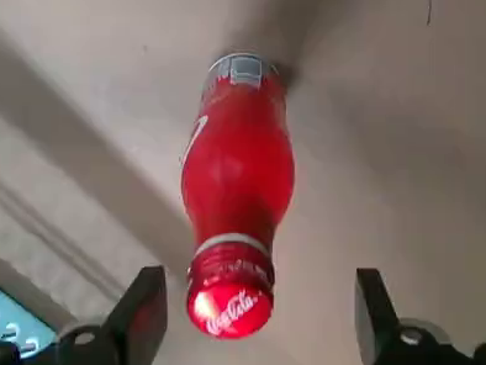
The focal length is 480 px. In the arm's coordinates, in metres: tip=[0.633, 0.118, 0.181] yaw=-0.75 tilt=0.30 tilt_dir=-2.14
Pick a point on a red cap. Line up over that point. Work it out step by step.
Red cap: at (230, 307)
Spot straight below the gripper: (263, 283)
Error right in the picture ≈ -0.011 m
Error up in the picture ≈ 0.000 m
Picture right, in the arm's axes = (cos(yaw), sin(yaw)) = (cos(-0.75), sin(-0.75)) = (0.732, -0.682)
Picture up, in the arm's axes = (-sin(yaw), cos(yaw)) = (0.682, 0.732)
Move = error right · picture right + error up · picture up = -0.011 · (0.732, -0.682) + 0.000 · (0.682, 0.732) = (-0.008, 0.008) m
Target = tip + move = (0.633, 0.118) + (-0.008, 0.008) = (0.625, 0.126) m
Distance to move = √((-0.008)² + 0.008²) = 0.011 m
Lined up to begin with (within 0.02 m)? 0.011 < 0.02, so yes
